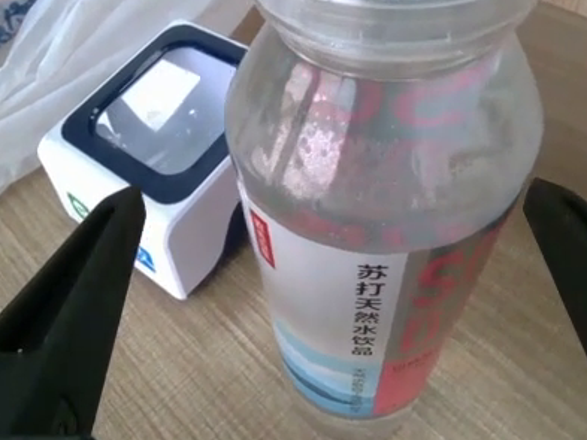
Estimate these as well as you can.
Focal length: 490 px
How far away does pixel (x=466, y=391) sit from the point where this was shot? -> 20.1 centimetres
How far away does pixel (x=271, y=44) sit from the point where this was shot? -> 7.5 centimetres
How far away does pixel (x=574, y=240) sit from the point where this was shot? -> 9.9 centimetres
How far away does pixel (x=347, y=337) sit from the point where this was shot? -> 10.5 centimetres
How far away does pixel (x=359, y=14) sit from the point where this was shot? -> 5.5 centimetres
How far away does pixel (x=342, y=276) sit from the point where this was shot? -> 8.5 centimetres
